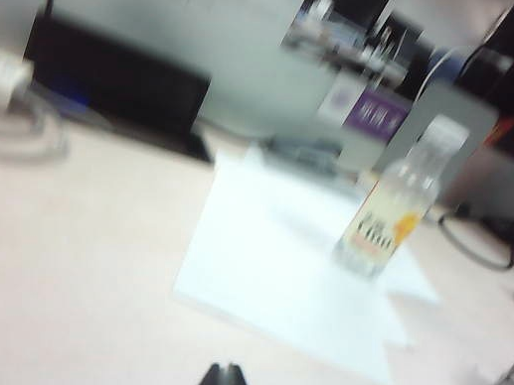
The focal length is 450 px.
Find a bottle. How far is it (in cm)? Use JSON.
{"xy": [405, 192], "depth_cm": 48.8}
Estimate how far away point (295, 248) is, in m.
0.517
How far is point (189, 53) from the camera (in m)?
0.651
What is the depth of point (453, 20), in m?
5.806
